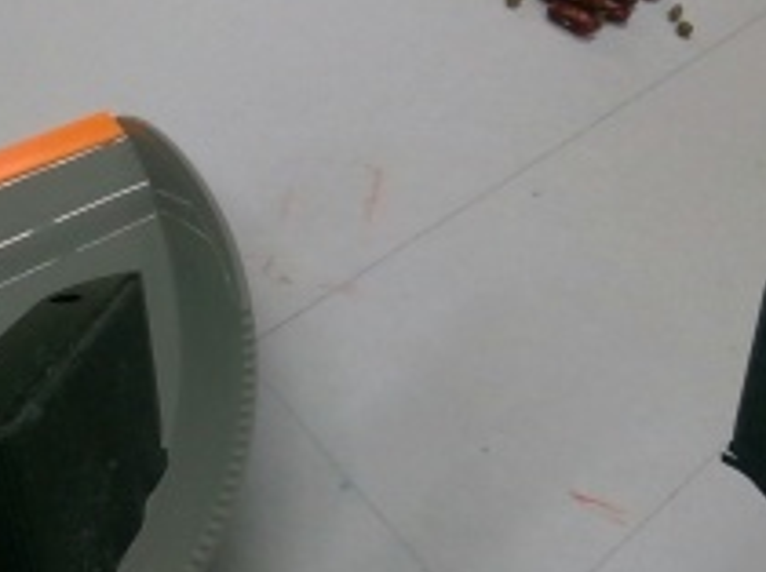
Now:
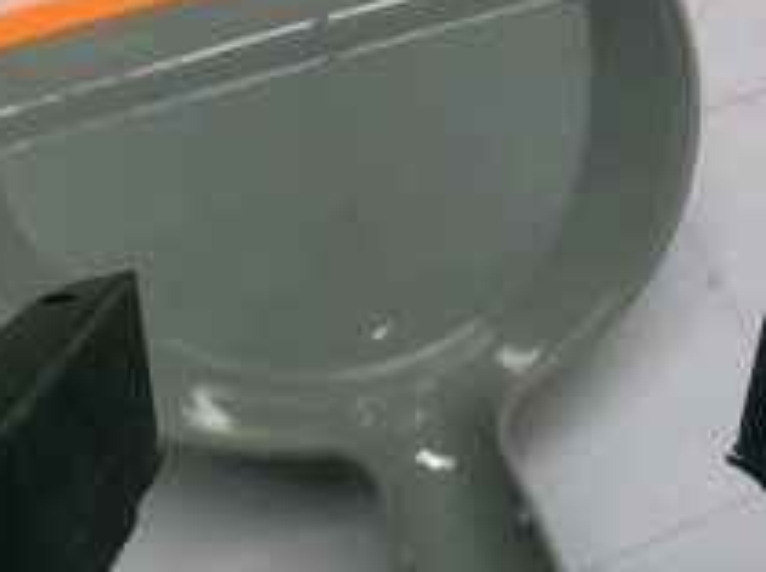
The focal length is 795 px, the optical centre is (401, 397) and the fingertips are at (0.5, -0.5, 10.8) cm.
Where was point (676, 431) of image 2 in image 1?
out of view
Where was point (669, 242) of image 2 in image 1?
[244, 467]
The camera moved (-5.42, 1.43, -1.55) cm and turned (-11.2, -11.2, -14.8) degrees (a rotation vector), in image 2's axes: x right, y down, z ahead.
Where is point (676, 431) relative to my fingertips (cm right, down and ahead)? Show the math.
In image 1: out of view, so can't triangulate
Estimated depth ≈ 18.3 cm
Right of the camera = (x - centre x) × depth / focal length = (676 - 401) × 18.3 / 795 = 6.3 cm
Down from the camera = (y - centre y) × depth / focal length = (431 - 397) × 18.3 / 795 = 0.8 cm
Offset = (right, down, depth) - fingertips = (6.3, 0.8, 18.3) - (0.5, -0.5, 10.8) = (5.8, 1.3, 7.5) cm
Between the fingers? no
